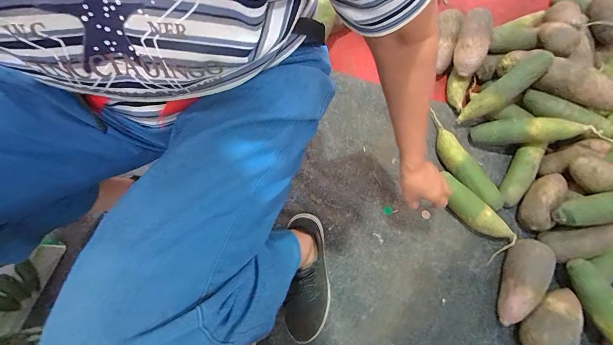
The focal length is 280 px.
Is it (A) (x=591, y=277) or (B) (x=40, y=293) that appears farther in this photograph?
(B) (x=40, y=293)

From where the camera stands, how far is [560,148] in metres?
0.649

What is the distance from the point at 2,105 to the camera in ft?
0.989

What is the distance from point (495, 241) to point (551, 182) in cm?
17.0

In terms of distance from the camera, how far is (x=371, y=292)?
1.921ft

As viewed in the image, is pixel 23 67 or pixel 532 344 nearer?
pixel 23 67

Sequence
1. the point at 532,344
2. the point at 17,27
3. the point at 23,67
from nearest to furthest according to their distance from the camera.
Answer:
the point at 17,27
the point at 23,67
the point at 532,344

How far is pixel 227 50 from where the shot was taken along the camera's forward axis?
0.208 metres

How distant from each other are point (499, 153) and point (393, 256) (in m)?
0.376

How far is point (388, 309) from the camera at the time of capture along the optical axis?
57.3 cm

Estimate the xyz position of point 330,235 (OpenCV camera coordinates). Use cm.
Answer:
(5.3, 14.0, 61.8)

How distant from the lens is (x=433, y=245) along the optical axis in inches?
24.15

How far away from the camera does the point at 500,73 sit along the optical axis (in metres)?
0.661

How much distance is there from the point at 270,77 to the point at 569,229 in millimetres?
667

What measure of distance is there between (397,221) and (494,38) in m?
0.491

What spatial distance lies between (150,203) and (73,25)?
0.442 ft

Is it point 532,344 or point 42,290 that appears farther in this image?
point 42,290

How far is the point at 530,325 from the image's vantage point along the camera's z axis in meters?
0.519

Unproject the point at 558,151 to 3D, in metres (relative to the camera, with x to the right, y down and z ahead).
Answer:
(0.559, -0.046, 0.619)

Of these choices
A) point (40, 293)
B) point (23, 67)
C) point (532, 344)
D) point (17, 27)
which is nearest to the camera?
point (17, 27)

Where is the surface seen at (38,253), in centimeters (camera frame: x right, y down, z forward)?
(-53.2, 16.2, 54.9)

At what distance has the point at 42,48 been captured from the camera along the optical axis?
196mm

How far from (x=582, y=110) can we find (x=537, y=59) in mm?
143
